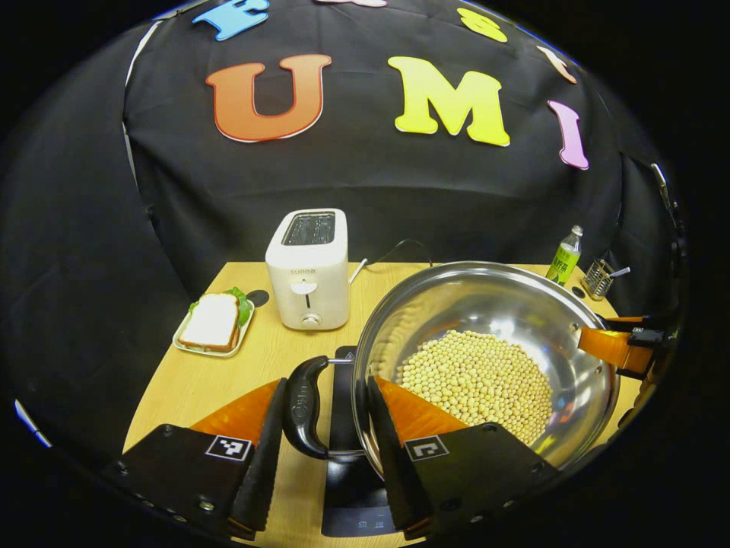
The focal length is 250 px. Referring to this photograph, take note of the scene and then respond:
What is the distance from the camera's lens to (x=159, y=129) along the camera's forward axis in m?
0.342

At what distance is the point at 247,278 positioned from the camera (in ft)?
1.825

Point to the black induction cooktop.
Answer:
(348,495)

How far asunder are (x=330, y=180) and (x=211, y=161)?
12.23 inches

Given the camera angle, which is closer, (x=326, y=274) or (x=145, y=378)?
(x=326, y=274)

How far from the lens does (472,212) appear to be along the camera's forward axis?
0.647 metres

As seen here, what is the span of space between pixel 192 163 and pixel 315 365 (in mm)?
630

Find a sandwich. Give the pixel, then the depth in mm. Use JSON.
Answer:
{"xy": [214, 323], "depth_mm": 359}

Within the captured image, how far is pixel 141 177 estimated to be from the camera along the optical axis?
0.402 m

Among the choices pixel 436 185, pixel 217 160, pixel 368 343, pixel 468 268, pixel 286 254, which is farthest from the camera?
pixel 436 185

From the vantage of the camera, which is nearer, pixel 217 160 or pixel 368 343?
pixel 368 343

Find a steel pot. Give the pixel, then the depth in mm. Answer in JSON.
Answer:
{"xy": [497, 301], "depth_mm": 247}

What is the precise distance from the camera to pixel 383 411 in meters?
0.101

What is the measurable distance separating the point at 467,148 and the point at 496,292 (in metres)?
0.498

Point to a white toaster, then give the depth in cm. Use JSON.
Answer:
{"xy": [309, 270], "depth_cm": 33.1}

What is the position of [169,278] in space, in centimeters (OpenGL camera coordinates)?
(-60.5, -1.6, -57.8)

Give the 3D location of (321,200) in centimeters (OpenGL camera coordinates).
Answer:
(-10.5, 20.8, -57.3)

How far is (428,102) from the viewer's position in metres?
0.439

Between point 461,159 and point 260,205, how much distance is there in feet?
1.790

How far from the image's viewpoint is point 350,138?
489mm

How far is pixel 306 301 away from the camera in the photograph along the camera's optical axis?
361mm
